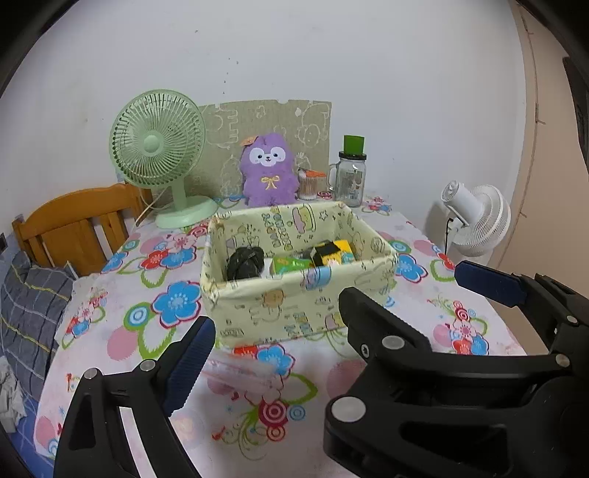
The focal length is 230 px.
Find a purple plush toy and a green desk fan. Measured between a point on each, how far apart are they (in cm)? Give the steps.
Purple plush toy: pixel (268, 170), depth ~ 51.7 cm
Green desk fan: pixel (161, 157), depth ~ 35.6 cm
Difference across the image ~ 19.8 cm
Depth difference = 51.7 - 35.6 = 16.1 cm
Straight-line distance = sqrt(difference across the image**2 + depth difference**2) = sqrt(19.8**2 + 16.1**2) = 25.5 cm
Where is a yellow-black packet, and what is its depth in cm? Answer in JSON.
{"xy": [333, 252], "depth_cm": 27.8}
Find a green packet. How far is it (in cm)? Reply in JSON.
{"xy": [289, 264], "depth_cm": 27.4}
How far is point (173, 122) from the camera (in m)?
0.33
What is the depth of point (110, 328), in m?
0.23
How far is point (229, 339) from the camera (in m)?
0.22
